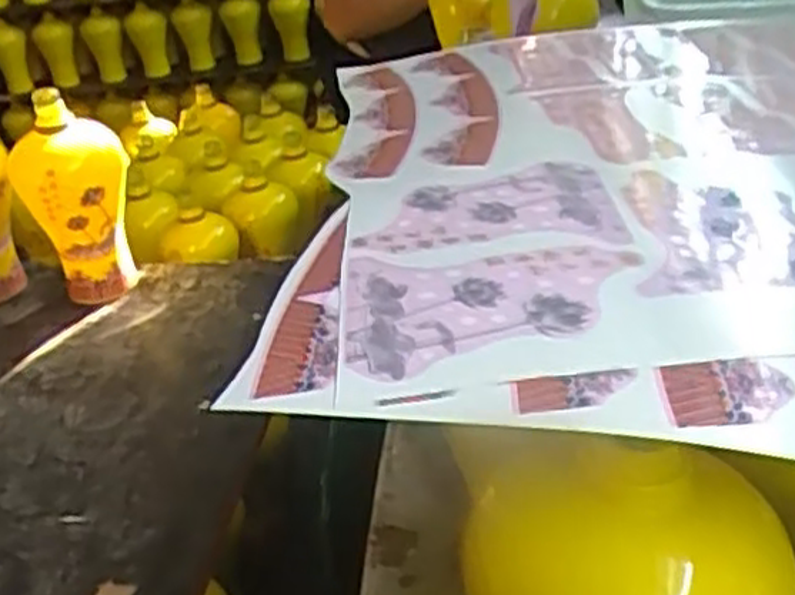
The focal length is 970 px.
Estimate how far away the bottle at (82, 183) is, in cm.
94.5
